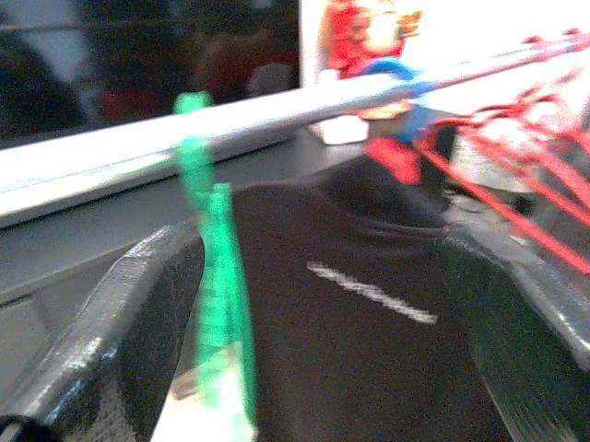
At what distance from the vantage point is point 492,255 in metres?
0.076

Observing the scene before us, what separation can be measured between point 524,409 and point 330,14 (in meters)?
1.121

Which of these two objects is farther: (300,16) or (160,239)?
(300,16)

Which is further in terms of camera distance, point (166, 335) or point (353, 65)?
point (353, 65)

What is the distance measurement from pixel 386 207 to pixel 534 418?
202mm

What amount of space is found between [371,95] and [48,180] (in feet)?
0.538

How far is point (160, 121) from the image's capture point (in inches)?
6.09

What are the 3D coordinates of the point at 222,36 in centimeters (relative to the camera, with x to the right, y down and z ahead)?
(-16.5, -40.2, 80.8)

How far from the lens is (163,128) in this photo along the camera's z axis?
5.87 inches

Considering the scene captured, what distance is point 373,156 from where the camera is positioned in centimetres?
25.0

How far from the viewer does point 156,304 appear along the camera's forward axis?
0.068m

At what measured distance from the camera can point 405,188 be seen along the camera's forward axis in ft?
0.839

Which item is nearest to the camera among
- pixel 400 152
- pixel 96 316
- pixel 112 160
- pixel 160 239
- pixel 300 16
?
pixel 96 316

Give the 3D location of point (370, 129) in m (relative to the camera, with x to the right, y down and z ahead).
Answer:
(0.176, -0.228, 0.925)

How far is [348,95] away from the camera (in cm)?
20.3

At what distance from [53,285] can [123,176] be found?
462 millimetres

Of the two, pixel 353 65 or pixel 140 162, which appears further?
pixel 353 65

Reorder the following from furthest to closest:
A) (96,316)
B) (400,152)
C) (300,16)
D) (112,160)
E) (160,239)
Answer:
1. (300,16)
2. (400,152)
3. (112,160)
4. (160,239)
5. (96,316)

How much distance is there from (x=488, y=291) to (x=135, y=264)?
71 millimetres

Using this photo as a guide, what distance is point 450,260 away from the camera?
0.308ft

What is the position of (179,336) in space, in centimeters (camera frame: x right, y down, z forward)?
(-2.7, 2.6, 8.3)

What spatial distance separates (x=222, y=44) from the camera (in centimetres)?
81.5
